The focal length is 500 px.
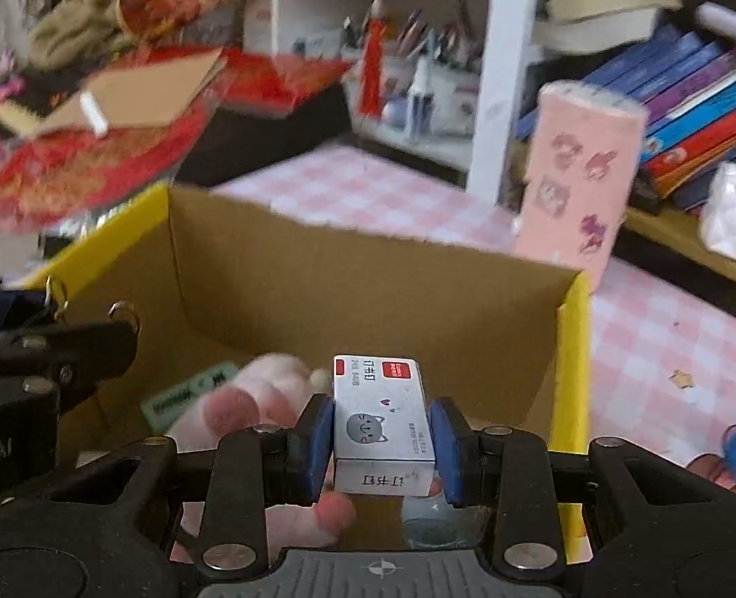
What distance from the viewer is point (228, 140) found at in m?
0.535

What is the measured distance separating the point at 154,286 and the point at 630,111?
1.109 ft

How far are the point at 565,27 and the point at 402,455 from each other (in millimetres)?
470

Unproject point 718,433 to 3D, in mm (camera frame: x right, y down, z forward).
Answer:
(242, 96, 286)

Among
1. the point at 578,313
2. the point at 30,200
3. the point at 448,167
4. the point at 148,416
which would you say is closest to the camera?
the point at 578,313

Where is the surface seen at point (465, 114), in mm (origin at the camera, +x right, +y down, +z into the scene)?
(129, -245, 644)

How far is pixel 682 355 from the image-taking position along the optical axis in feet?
1.144

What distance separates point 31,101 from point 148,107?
1.289ft

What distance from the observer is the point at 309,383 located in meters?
0.238

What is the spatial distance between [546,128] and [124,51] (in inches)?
34.12

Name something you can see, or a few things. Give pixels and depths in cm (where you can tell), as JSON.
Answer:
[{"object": "open yellow cardboard box", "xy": [573, 352], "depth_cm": 18.9}, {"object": "pink plush toy", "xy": [254, 400], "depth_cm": 19.5}, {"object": "tall pink sticker-covered cylinder", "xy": [583, 180], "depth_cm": 34.1}, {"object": "green eraser", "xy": [185, 394]}, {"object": "small white staple box", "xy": [381, 413], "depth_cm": 12.9}]

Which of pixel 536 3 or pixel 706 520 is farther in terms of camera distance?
pixel 536 3

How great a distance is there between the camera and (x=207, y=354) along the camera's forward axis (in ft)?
1.056

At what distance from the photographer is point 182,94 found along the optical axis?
0.606 metres

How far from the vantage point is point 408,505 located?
0.209 meters

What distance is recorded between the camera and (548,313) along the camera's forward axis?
0.234 m

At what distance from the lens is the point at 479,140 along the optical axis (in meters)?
0.503

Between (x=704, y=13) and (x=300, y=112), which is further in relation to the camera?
(x=300, y=112)
